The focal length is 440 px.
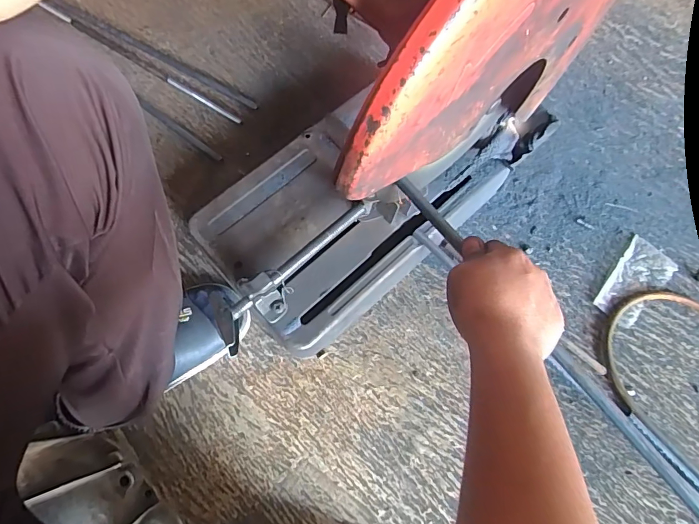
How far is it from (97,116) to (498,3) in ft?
0.854

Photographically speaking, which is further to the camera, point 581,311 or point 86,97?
point 581,311

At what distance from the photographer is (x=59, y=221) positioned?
0.924 ft

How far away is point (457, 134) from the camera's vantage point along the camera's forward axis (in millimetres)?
341

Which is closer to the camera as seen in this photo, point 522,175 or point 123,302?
point 123,302

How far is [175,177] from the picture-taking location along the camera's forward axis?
71.2cm

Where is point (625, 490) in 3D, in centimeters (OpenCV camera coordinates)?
(37.3, 30.9, 59.1)

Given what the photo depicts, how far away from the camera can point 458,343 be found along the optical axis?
0.648 m

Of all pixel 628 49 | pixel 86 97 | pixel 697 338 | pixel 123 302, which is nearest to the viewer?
pixel 86 97

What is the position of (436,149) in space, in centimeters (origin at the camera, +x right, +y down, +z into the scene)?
(6.7, -8.6, 33.6)

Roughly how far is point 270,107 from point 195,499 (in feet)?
1.985

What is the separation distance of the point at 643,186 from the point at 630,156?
0.184ft

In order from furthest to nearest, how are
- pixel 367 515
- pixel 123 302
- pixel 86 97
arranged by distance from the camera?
pixel 367 515 > pixel 123 302 > pixel 86 97

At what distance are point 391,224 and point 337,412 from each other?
0.274 meters

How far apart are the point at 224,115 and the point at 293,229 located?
277mm

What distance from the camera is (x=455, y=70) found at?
262mm

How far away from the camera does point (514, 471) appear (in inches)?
9.14

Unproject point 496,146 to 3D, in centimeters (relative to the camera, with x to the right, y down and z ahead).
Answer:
(20.6, -16.3, 61.6)

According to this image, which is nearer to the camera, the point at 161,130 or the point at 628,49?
the point at 161,130

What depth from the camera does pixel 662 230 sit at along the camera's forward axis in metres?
0.711

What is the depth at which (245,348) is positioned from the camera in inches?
24.87

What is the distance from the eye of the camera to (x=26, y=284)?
0.285m

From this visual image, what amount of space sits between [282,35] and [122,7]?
30.0 cm
